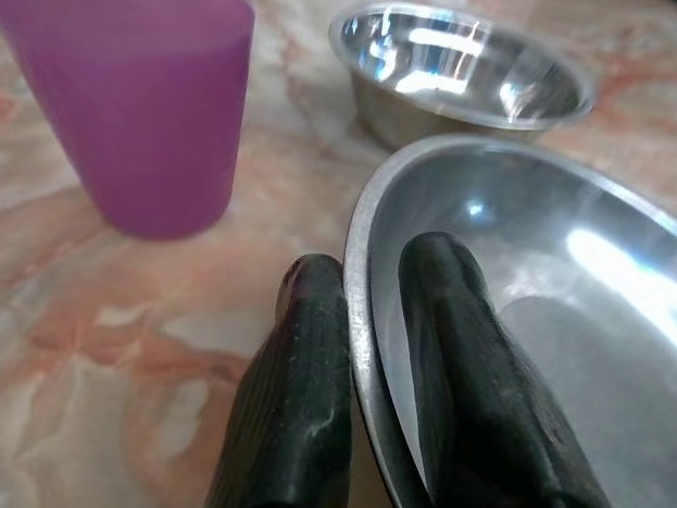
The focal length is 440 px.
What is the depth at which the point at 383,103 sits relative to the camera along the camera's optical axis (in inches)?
8.28

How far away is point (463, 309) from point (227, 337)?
103 mm

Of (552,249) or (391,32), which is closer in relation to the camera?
(552,249)

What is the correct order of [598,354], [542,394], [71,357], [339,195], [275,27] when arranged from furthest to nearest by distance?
[275,27], [339,195], [598,354], [71,357], [542,394]

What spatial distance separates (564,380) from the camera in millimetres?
157

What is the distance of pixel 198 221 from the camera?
0.176 metres

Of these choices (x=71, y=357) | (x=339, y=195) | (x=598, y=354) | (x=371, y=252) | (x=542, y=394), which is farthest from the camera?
(x=339, y=195)

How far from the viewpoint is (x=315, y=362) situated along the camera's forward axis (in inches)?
2.53

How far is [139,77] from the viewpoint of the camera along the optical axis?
0.119m

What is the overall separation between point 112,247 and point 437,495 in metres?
0.154

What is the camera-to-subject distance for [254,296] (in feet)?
0.546

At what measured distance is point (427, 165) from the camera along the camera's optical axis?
0.491 ft

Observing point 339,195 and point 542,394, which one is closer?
point 542,394

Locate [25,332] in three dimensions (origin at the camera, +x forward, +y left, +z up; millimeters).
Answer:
(143, 102, -26)

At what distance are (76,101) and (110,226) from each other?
68 mm

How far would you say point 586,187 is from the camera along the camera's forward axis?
0.572 feet

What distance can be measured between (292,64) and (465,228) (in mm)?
193

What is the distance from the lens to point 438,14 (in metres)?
0.262

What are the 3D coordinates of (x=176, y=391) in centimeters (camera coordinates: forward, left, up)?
(13.7, 5.1, -4.3)

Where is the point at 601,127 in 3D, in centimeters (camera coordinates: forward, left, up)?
(31.8, -19.3, 9.3)

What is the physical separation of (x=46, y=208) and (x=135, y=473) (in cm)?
12.0

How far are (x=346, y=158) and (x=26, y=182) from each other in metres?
0.148

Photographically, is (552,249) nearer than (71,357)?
No
